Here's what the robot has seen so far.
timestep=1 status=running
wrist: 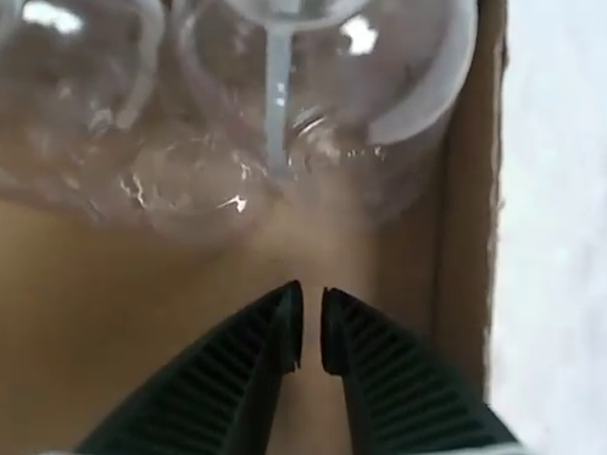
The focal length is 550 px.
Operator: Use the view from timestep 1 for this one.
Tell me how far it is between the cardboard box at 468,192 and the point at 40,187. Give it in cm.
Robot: Roughly 12.7 cm
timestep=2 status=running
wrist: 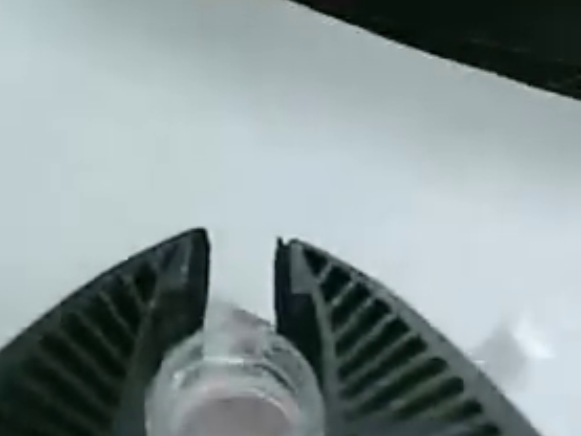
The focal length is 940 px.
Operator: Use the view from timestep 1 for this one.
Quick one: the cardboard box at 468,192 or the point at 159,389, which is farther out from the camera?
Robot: The cardboard box at 468,192
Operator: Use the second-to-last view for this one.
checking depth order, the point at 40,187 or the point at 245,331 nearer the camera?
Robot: The point at 245,331
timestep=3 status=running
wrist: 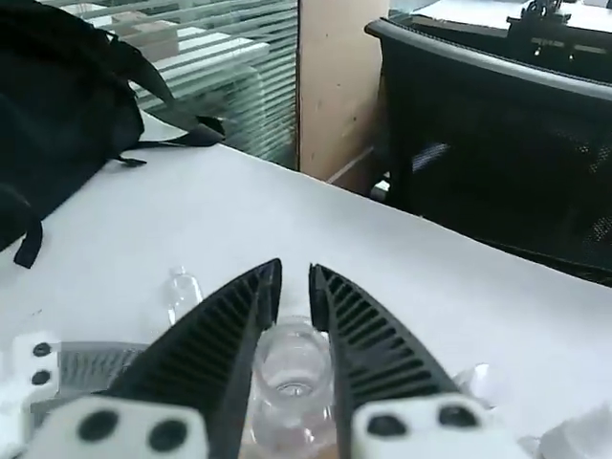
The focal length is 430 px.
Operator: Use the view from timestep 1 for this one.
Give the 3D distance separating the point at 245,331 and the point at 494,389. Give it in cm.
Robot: Roughly 7.3 cm
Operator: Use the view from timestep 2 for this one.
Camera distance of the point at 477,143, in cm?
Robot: Roughly 53.9 cm
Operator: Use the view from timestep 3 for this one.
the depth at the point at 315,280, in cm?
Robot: Roughly 14.0 cm
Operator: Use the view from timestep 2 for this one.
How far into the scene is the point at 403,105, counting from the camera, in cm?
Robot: Roughly 55.5 cm
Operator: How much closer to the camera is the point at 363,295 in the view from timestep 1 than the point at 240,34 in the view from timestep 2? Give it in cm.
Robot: 42.6 cm
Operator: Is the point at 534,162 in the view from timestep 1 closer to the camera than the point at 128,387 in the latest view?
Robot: Nope
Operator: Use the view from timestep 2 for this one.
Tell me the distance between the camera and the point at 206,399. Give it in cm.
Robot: Roughly 13.4 cm
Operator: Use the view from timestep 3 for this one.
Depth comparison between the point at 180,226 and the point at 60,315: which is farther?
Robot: The point at 180,226
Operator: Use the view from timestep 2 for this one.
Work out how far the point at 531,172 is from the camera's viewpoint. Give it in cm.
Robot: Roughly 52.8 cm
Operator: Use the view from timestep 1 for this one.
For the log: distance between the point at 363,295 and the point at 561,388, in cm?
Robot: Roughly 5.8 cm
